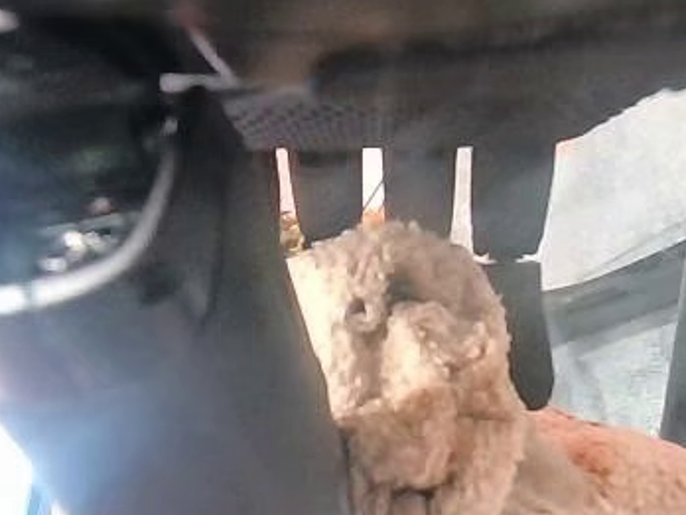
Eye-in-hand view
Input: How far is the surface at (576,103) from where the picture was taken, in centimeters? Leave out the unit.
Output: 6.7
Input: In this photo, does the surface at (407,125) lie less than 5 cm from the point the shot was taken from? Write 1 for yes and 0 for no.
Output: 0
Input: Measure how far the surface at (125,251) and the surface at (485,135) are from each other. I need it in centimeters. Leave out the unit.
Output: 4.9
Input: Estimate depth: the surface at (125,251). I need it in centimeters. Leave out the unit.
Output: 5.4
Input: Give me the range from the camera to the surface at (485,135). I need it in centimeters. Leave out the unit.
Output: 8.1
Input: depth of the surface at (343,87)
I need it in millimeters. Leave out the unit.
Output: 62
